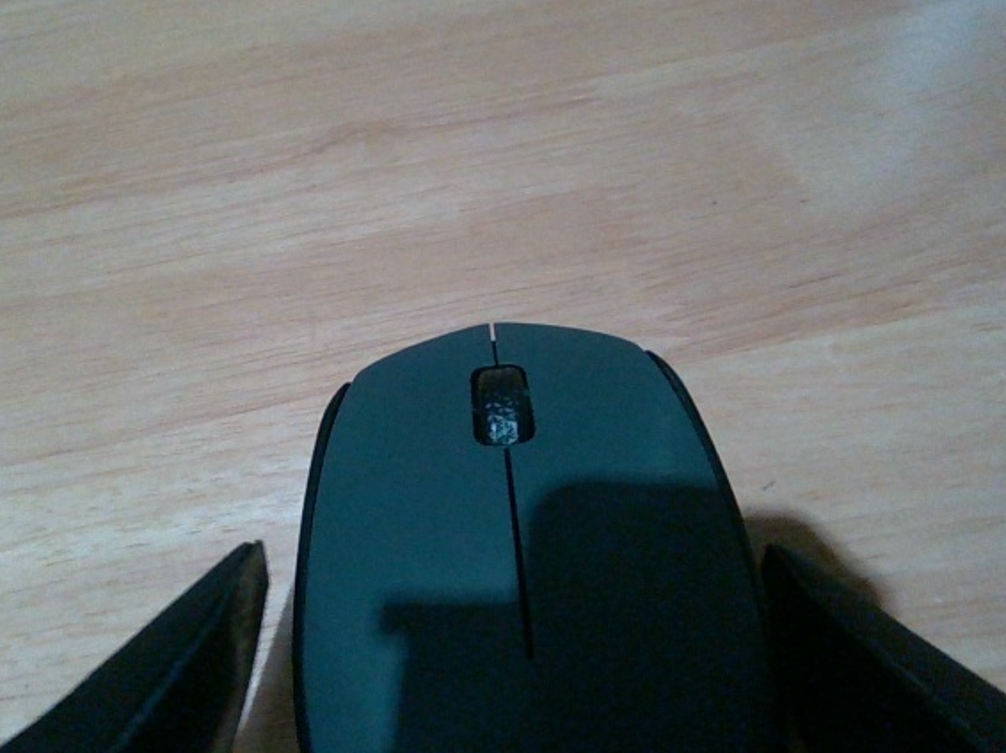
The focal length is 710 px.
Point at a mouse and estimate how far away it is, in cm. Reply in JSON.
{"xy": [530, 631], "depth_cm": 7.9}
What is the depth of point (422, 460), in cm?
9.5
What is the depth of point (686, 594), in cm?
8.1
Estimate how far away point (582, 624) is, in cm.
7.9
